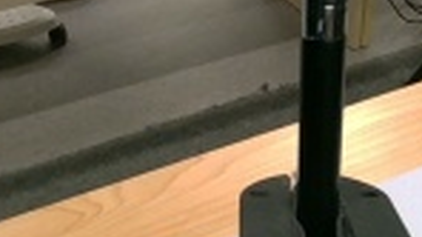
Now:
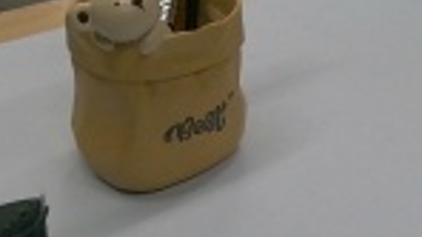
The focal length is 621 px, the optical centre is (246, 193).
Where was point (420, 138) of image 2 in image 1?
out of view
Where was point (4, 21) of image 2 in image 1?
[29, 233]
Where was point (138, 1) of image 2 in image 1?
out of view
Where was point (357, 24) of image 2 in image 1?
out of view
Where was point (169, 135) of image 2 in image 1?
out of view
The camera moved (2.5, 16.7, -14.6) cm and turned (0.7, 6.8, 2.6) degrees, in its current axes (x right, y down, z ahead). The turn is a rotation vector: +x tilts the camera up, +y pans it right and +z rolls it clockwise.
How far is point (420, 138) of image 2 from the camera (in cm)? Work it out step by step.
Same point in image 1: out of view, so can't triangulate
Depth ≈ 33.2 cm
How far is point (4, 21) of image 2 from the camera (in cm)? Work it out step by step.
Same point in image 1: (29, 233)
Lens distortion: small
Corrected for the turn = (29, 233) rotated by (-0.7, -6.8, -2.6) degrees = (-56, 255)
Disparity in y = 255 − 21 = 234 px
Pixels from centre = 255 − 193 = 62 px
Depth = (focal length × move down − pixels from centre × move ahead) ÷ disparity = (621 × 16.7 − 62 × (-14.6)) ÷ 234 = (10370.7 − (-905.2)) ÷ 234 = 11275.9 ÷ 234 = 48.2 cm
